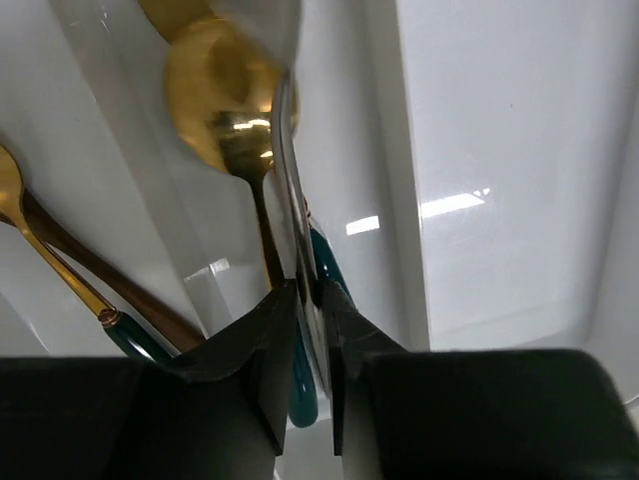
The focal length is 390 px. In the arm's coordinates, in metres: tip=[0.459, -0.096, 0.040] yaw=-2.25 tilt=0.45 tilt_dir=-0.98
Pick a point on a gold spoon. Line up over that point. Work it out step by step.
Gold spoon: pixel (121, 327)
Going straight down, the gripper lands at: (306, 286)
Gap right in the picture ~ -0.071 m
Gap up in the picture ~ -0.012 m
Picture right, in the arm's axes = (cos(yaw), sin(yaw)) = (cos(-2.25), sin(-2.25)) = (-0.628, -0.778)
Picture up, in the arm's axes = (-sin(yaw), cos(yaw)) = (0.778, -0.628)
Move = gap right * picture right + gap up * picture up = -0.071 * (-0.628, -0.778) + (-0.012) * (0.778, -0.628) = (0.035, 0.063) m
Goal = tip + move = (0.459, -0.096) + (0.035, 0.063) = (0.494, -0.033) m
Length of the move = sqrt(0.035**2 + 0.063**2) = 0.072 m
Already lined up (within 0.02 m)? 0.072 >= 0.02, so no
